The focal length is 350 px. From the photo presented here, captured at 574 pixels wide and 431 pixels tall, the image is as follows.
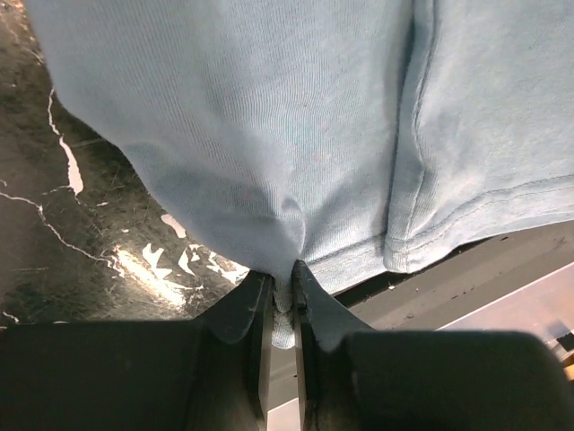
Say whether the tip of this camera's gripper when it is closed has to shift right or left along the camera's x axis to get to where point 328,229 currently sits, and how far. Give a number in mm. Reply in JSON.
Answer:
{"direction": "right", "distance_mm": 18}

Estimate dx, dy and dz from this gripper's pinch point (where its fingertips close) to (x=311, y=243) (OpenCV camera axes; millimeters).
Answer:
(11, -9, -5)

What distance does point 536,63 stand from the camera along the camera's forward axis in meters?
0.120

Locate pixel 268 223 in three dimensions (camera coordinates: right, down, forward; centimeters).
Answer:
(-0.7, 0.2, 12.5)

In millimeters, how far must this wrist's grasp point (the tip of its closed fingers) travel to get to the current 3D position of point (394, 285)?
108

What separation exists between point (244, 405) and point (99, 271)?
8.4 centimetres

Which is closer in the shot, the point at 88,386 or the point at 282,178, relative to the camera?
the point at 88,386

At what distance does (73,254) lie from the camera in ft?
0.398

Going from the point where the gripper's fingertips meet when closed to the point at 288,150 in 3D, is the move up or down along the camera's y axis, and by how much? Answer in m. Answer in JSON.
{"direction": "up", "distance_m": 0.042}

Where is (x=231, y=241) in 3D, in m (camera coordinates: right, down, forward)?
(-0.020, 0.008, 0.126)

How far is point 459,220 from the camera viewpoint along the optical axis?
6.35 inches

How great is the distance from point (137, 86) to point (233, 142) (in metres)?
0.030

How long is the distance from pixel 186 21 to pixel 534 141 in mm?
140

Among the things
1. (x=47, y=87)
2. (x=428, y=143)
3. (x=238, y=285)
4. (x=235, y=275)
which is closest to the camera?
(x=47, y=87)

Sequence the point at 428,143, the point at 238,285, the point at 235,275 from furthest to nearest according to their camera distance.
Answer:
the point at 235,275 > the point at 428,143 > the point at 238,285

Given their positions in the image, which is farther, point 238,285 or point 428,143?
point 428,143

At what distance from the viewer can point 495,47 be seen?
111mm

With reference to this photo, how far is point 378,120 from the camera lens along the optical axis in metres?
0.118

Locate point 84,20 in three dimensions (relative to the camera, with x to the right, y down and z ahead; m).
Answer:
(-0.044, -0.043, 0.075)

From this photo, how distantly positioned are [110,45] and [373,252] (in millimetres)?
129

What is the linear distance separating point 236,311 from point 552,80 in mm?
138

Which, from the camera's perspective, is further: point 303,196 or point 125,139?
point 303,196

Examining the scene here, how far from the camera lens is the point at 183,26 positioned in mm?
82

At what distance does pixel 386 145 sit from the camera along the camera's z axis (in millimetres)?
126

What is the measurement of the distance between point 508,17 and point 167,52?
0.101m

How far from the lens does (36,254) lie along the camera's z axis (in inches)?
4.56

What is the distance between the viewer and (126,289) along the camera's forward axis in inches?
5.67
